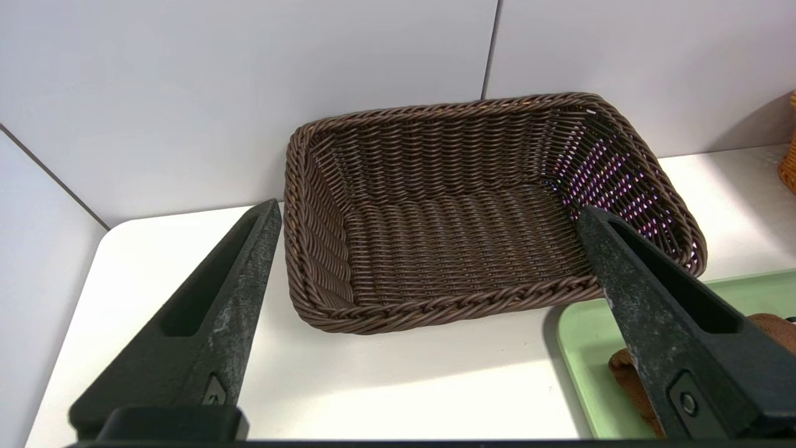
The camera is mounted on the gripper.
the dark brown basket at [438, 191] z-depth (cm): 42
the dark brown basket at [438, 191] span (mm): 295
